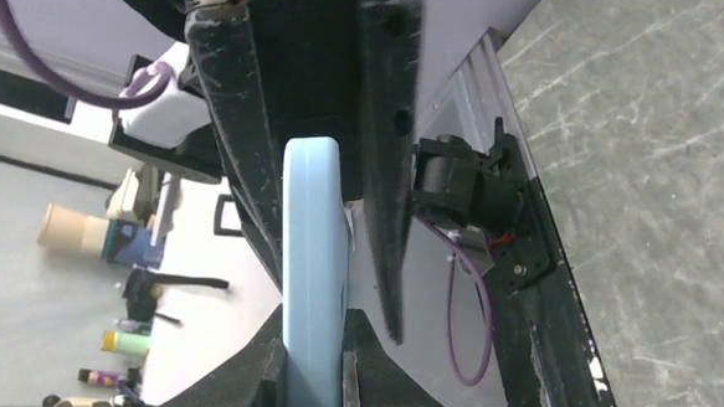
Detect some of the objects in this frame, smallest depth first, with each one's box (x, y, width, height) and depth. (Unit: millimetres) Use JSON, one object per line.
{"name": "beige cup", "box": [37, 204, 72, 52], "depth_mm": 2880}
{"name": "blue container", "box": [102, 220, 63, 48], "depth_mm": 2951}

